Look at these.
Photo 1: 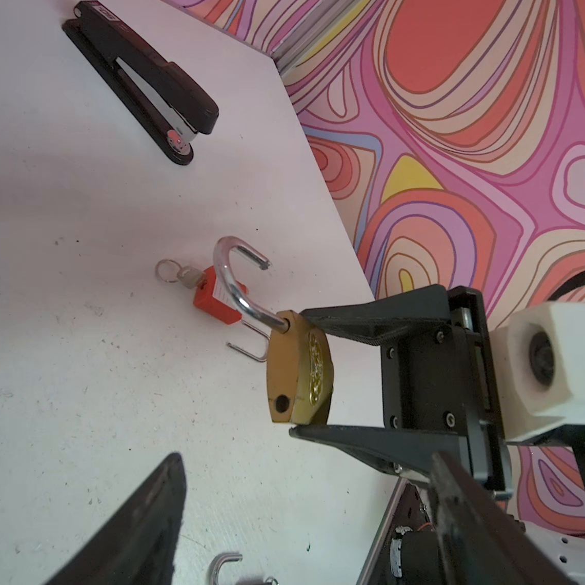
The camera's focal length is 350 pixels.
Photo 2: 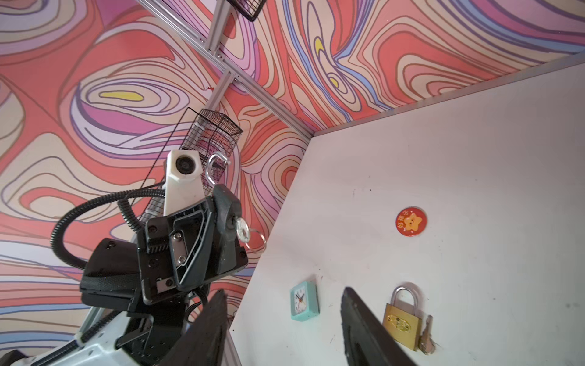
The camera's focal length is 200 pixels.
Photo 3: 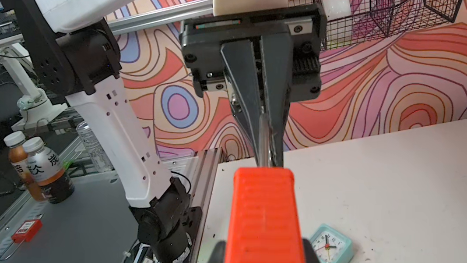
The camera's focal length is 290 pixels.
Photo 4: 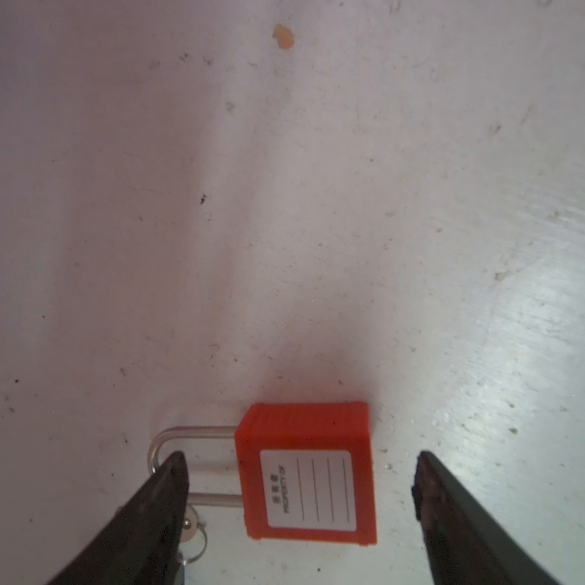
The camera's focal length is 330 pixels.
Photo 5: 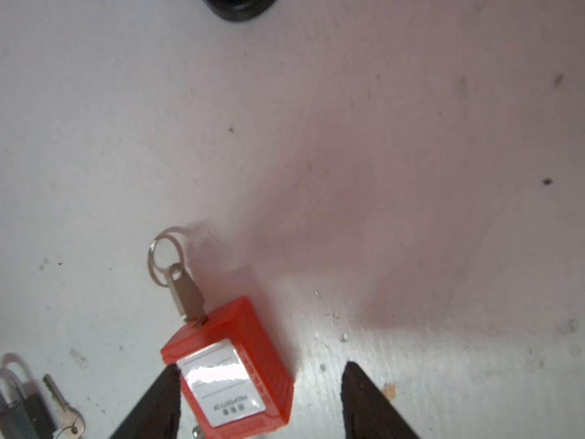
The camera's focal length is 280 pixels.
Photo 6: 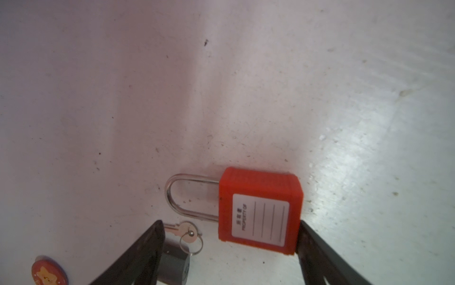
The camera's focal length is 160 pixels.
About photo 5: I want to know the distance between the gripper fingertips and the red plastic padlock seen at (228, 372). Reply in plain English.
The distance from the fingertips to the red plastic padlock seen at (228, 372) is 1.8 cm.

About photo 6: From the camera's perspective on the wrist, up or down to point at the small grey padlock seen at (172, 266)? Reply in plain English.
To line up on the small grey padlock seen at (172, 266), the camera view shows the gripper should go down.

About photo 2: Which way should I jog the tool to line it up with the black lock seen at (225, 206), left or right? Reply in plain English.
For alignment with the black lock seen at (225, 206), the direction of travel is left.

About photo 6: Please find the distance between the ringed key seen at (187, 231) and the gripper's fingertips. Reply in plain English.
The gap between the jaw tips and the ringed key seen at (187, 231) is about 5.1 cm.

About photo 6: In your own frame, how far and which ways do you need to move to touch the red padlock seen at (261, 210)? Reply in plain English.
I can touch the red padlock seen at (261, 210) with my fingertips by moving 1.8 cm right, 1.7 cm up and 0.0 cm back.

